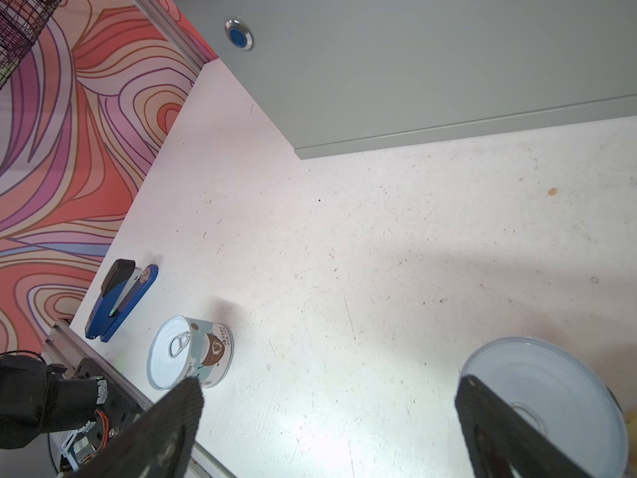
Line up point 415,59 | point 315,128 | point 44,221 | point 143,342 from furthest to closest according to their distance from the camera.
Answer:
point 44,221
point 143,342
point 315,128
point 415,59

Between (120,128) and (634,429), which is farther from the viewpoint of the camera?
(120,128)

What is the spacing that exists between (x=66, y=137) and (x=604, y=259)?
0.909 meters

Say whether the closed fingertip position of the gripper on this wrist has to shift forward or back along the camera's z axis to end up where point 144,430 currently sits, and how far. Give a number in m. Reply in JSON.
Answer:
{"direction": "back", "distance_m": 0.028}

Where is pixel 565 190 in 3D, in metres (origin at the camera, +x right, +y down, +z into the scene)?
(0.216, -0.040, 0.226)

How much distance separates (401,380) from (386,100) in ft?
0.847

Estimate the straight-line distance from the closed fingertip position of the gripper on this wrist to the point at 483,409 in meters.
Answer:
0.050

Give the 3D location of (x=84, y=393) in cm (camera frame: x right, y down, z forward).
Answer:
(-33.7, 20.9, 40.0)

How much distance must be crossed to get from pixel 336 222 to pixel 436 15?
0.683 feet

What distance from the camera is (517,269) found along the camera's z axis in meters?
0.223

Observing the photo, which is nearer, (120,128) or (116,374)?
(116,374)

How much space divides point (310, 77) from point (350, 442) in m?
0.332

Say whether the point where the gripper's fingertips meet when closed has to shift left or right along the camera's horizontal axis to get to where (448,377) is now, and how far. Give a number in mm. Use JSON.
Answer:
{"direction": "right", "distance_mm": 107}

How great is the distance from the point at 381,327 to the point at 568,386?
14.2cm

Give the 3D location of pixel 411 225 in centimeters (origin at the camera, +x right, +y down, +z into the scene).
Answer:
(10.1, -1.4, 28.6)

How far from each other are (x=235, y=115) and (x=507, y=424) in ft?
2.056

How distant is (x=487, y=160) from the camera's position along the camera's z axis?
0.885 feet

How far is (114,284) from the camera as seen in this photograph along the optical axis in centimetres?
46.2

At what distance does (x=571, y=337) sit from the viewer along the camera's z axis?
191 millimetres

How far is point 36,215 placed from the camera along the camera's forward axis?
0.587m

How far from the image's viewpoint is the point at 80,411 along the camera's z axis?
39.1 cm

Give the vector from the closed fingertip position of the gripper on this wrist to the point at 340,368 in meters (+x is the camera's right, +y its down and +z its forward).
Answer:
(0.020, 0.072, 0.174)

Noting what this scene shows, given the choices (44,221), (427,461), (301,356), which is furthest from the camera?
(44,221)

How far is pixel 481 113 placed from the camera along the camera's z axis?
0.261 meters

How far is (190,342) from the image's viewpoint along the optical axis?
30.1cm

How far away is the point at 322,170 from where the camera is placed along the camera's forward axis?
384mm
